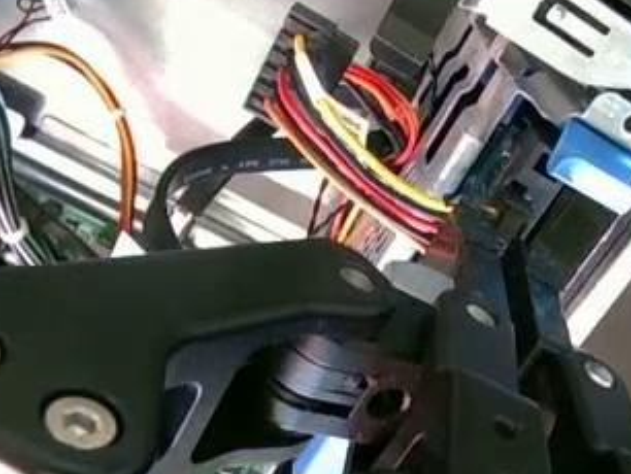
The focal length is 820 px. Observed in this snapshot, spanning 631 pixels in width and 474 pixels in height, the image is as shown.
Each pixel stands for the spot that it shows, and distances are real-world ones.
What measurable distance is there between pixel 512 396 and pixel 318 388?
2.8 centimetres

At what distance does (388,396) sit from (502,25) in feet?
0.199

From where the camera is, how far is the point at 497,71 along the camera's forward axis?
6.99 inches

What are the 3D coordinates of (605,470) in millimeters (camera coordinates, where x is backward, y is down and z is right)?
(-94, 28, 35)

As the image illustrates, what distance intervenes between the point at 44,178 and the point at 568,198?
8.68 inches

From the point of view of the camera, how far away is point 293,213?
32.2 cm

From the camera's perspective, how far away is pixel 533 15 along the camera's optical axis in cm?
12.7

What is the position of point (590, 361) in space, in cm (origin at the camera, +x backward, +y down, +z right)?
(-12.3, 1.9, 4.3)

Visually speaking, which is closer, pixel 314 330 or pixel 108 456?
pixel 108 456

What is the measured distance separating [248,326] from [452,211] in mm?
68

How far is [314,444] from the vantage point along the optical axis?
0.409 feet

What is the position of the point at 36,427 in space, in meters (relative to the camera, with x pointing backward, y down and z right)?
(-0.070, 0.016, -0.023)

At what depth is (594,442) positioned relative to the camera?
101 mm

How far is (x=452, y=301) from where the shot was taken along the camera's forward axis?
124mm

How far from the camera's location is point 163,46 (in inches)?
11.98

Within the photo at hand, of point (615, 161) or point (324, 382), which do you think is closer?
point (324, 382)

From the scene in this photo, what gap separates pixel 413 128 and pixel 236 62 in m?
0.115

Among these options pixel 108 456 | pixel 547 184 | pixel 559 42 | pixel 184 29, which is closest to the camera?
pixel 108 456

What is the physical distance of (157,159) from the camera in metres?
0.320

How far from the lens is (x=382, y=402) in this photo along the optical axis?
0.111 m

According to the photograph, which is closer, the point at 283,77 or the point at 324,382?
the point at 324,382

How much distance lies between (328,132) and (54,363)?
0.088 m

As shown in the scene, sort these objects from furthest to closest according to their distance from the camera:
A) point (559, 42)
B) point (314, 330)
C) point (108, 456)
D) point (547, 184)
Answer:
point (547, 184)
point (559, 42)
point (314, 330)
point (108, 456)
